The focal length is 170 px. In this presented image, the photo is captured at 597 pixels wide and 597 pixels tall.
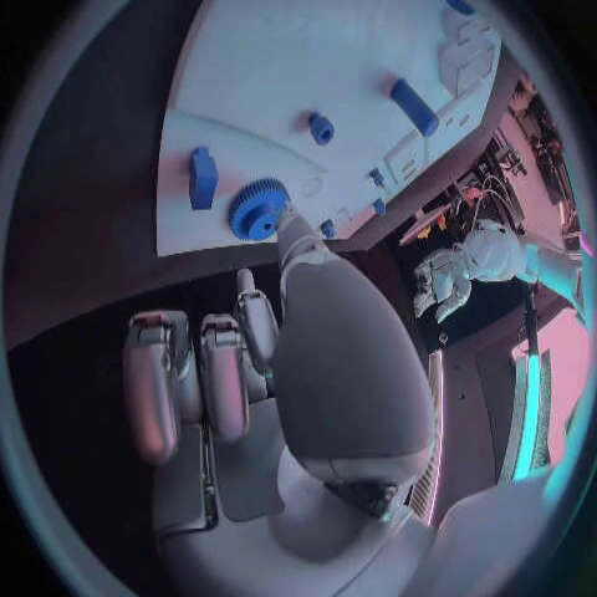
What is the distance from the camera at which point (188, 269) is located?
0.602ft

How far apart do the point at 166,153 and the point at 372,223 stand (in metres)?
0.44

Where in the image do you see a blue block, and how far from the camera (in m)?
(202,178), 0.071 m

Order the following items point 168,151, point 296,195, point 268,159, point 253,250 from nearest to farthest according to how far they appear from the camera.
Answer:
1. point 168,151
2. point 268,159
3. point 296,195
4. point 253,250

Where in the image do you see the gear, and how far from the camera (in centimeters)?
[258, 209], 13.4 centimeters

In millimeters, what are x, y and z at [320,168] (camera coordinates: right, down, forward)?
(26, -103, 146)

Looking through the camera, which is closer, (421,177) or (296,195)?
(296,195)

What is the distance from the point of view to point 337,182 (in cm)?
18.0

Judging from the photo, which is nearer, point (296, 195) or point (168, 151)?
point (168, 151)

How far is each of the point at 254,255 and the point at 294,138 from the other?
0.596 ft

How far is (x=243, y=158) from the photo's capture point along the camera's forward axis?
9.9 centimetres

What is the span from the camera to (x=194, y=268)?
0.19m

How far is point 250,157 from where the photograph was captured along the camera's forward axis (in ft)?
0.33

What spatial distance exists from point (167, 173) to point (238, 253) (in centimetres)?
15.0

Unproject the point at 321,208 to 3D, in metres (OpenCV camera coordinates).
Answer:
(0.038, -0.100, 0.217)

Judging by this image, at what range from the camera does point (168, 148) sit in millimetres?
66

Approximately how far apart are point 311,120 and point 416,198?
18.69 inches

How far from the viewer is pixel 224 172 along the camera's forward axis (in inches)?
3.97

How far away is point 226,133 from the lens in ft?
0.25
